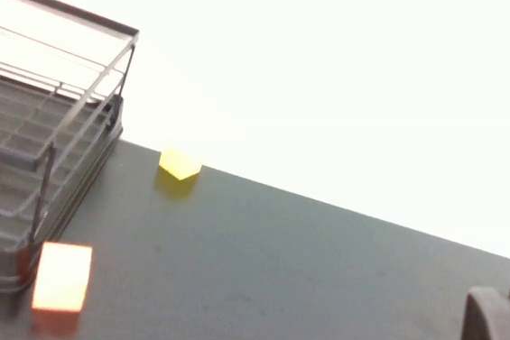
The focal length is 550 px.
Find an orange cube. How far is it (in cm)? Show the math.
Position in the image: (63, 275)
Edges: (57, 311), (66, 245)
Apparent size = √((66 − 57)² + (311 − 245)²) = 67 px
True size ≈ 5.1 cm
Depth = focal length × true size / apparent size = 550 × 5.1 / 67 = 41.9 cm
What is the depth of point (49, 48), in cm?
62.9
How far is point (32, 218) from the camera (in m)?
0.442
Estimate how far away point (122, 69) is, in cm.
62.5
